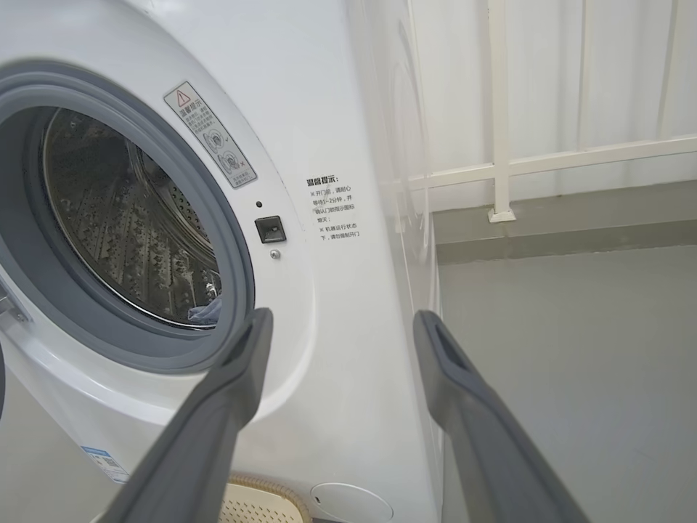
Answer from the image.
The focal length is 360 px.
Less than 20in from the camera: is that where the spot at pixel (629,261) is? -> no
What's the distance to the spot at pixel (390,320) from the camera position? Answer in inches. -> 10.8in
Depth estimate for the spot at pixel (444,176), please. Answer in inches. -> 38.1in
Is the spot at pixel (693,447) nearer the camera than the spot at pixel (491,362), or is it the reverse? -> the spot at pixel (693,447)
What's the distance to the spot at pixel (432,494) from the camera position? Answer in inches. -> 15.1in
